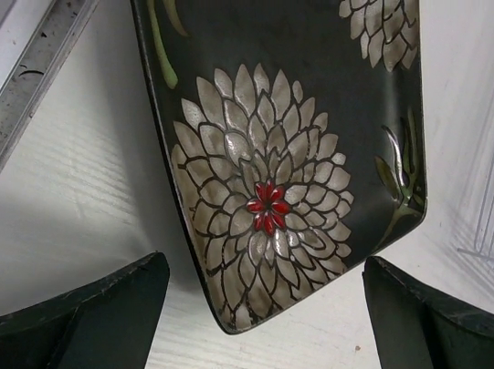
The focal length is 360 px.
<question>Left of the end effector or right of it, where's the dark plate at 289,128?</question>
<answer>right</answer>
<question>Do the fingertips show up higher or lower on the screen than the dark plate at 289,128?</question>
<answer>lower</answer>
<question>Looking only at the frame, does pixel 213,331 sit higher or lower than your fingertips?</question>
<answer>lower</answer>
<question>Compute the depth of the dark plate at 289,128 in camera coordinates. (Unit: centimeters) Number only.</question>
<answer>19.4</answer>
